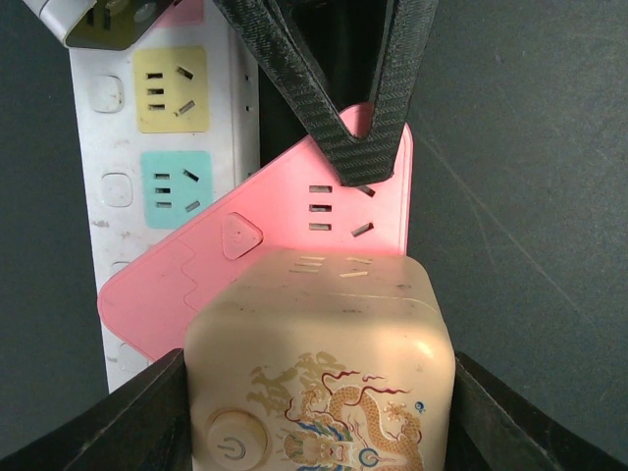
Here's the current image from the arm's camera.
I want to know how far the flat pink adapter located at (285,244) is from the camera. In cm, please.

It's roughly 13.1 centimeters from the lens.

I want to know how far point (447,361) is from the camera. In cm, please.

It's roughly 7.3 centimeters from the lens.

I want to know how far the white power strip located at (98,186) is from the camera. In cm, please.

It's roughly 17.4 centimeters from the lens.

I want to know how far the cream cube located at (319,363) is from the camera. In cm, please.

It's roughly 7.4 centimeters from the lens.

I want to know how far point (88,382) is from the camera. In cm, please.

It's roughly 24.3 centimeters from the lens.

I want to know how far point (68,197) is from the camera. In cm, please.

It's roughly 21.8 centimeters from the lens.

